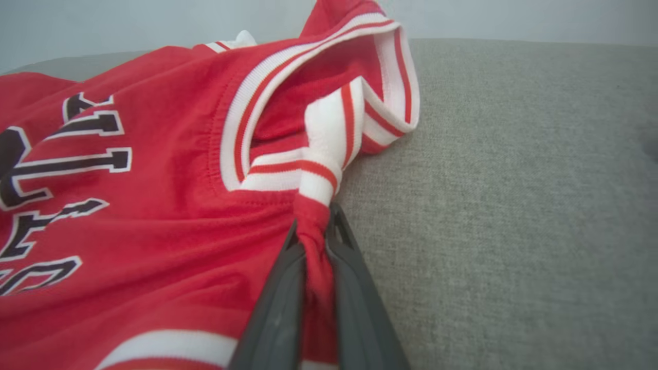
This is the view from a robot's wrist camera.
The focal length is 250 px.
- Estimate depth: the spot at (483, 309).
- ~78 millimeters
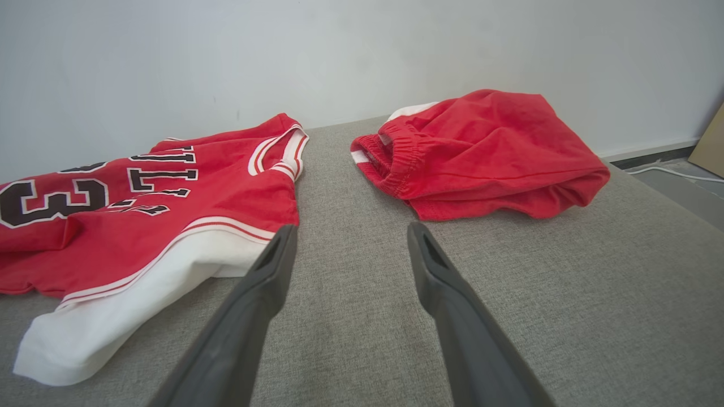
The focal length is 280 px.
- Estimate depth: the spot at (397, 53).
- ~515 millimeters
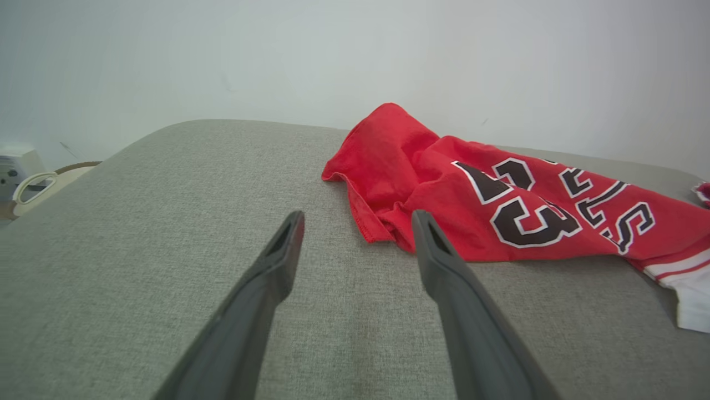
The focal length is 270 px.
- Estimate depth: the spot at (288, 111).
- ~597 millimeters
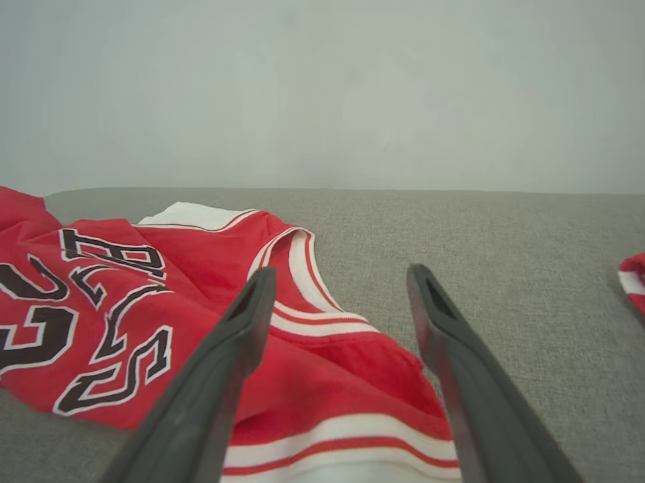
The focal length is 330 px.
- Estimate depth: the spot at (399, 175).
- ~523 millimeters
